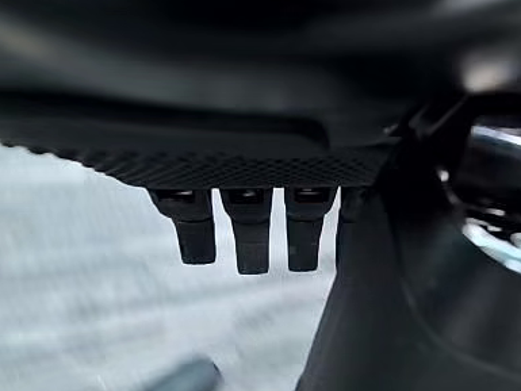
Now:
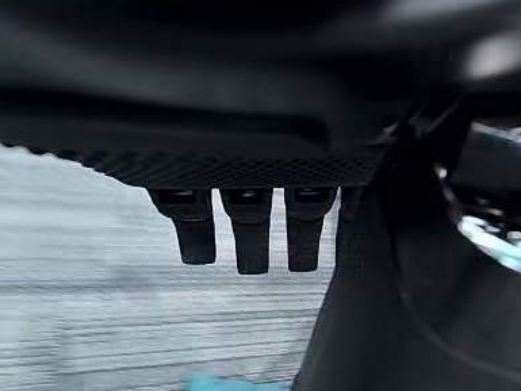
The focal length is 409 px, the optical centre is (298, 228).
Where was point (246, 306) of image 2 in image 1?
hidden
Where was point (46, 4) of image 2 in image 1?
on the gripper
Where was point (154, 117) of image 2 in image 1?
on the gripper
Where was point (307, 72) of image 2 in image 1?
on the gripper
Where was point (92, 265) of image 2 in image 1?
hidden
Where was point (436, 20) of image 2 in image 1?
on the gripper
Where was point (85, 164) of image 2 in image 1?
on the gripper
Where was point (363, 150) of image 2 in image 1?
on the gripper
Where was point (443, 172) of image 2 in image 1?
on the gripper
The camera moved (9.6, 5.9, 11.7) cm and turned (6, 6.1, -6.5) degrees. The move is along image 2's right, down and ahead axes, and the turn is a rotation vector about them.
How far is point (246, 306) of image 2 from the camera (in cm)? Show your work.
In image 1: hidden, so can't triangulate
Depth by eye ≈ 59.7 cm
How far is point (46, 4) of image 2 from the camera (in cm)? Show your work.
In image 1: it moves with the camera, so can't triangulate
Depth by eye ≈ 4.9 cm
